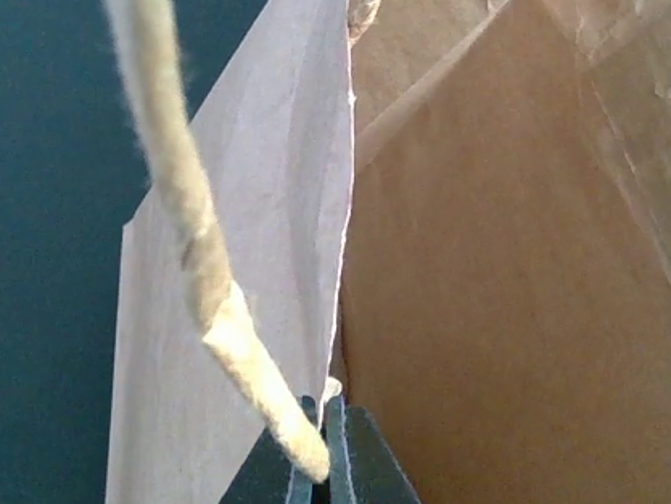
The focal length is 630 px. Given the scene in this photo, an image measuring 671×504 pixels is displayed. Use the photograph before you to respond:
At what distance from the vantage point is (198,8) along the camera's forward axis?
525 mm

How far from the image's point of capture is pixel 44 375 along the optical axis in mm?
379

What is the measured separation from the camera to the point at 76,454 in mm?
364

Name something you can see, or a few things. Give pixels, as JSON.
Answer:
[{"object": "paper", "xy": [324, 458]}]

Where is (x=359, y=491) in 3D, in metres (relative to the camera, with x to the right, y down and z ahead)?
(0.002, 0.024, 0.066)

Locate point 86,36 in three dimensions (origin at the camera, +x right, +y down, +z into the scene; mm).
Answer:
(-201, -174, 493)

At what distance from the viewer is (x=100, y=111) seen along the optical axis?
1.525ft

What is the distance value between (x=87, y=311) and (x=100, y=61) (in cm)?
20.8

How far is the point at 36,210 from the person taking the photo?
0.422 m

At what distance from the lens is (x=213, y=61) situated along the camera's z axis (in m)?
0.503

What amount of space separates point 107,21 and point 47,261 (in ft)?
0.711

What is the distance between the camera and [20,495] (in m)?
0.350

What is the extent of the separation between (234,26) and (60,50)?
0.142 metres

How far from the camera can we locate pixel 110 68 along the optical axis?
483 millimetres
